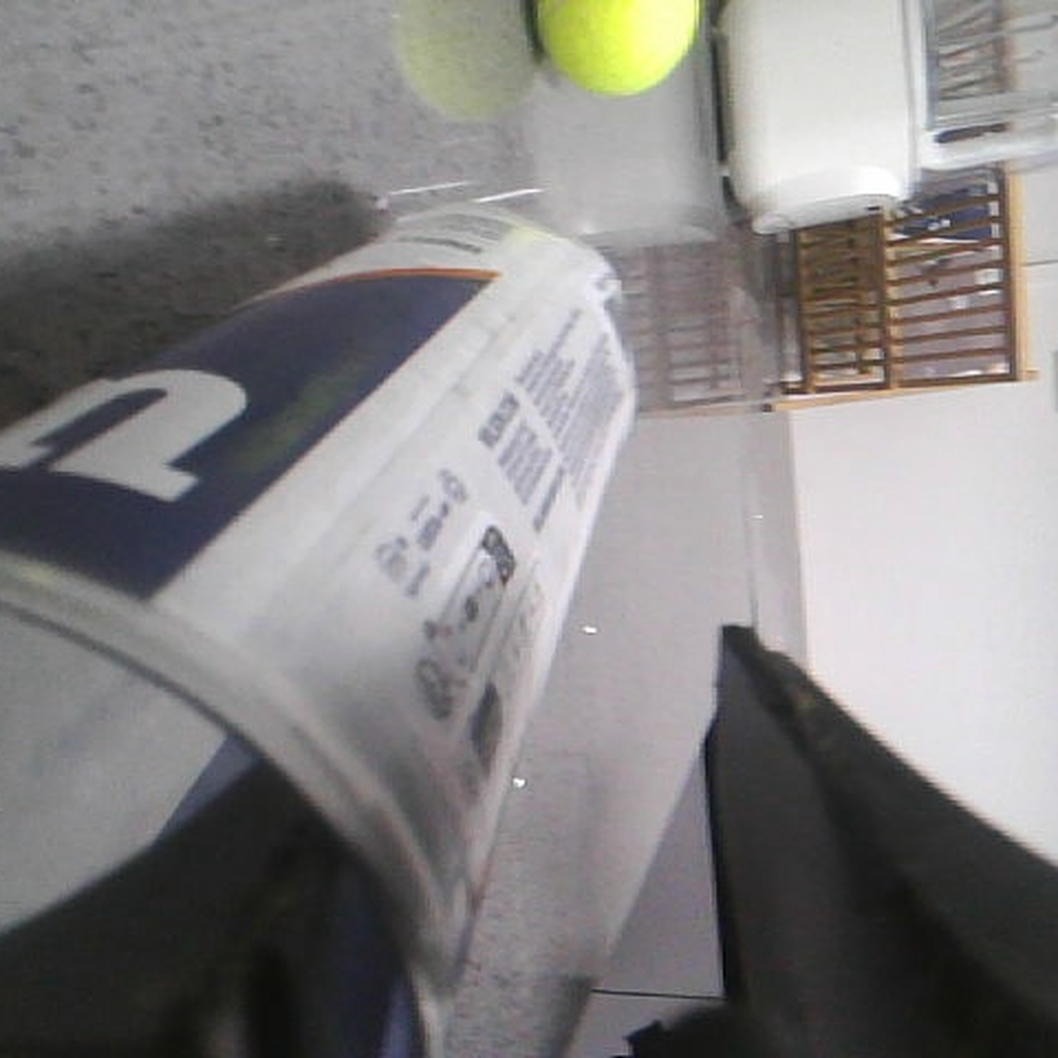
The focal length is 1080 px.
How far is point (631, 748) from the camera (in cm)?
50.6
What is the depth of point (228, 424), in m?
0.12
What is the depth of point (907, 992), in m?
0.07
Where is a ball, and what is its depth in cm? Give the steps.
Location: (616, 45)
Opposite edges: (543, 47), (688, 47)
Span in the image = 688 - 543 = 145 px
Actual span ~ 5.7 cm
Distance = focal length * actual span / span in the image = 1080 * 5.7 / 145 = 42.5 cm
